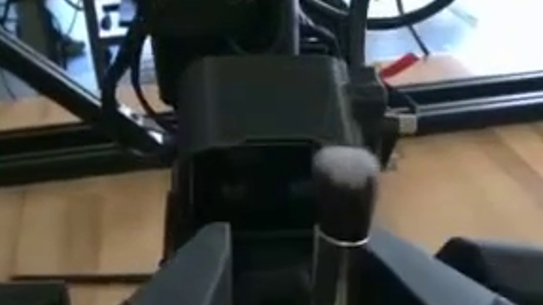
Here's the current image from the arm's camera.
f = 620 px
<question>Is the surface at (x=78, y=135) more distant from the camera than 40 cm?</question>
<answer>Yes</answer>
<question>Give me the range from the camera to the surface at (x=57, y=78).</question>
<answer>48.9 cm</answer>
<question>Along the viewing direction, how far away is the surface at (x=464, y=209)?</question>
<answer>46.8 cm</answer>
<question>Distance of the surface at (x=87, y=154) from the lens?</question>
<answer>52.7 cm</answer>
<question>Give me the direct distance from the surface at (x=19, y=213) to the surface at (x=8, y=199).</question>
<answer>2.5 cm</answer>
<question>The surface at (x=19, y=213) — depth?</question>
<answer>48.3 cm</answer>
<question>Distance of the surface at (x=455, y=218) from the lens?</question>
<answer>46.0 cm</answer>
